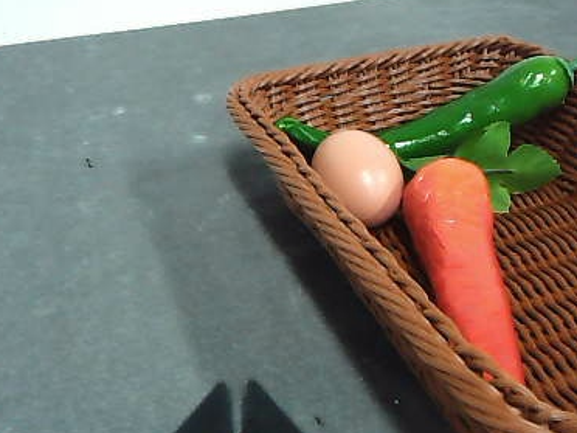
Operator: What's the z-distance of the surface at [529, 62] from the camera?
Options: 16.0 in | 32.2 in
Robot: 16.0 in
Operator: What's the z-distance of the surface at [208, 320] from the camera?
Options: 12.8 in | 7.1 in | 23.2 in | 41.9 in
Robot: 12.8 in
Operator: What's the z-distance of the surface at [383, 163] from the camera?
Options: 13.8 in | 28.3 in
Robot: 13.8 in
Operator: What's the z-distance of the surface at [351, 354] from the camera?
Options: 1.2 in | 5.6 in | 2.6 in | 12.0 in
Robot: 12.0 in
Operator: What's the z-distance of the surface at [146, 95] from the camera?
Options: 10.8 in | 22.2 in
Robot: 22.2 in
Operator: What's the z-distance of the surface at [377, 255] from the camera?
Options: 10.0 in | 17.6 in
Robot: 10.0 in
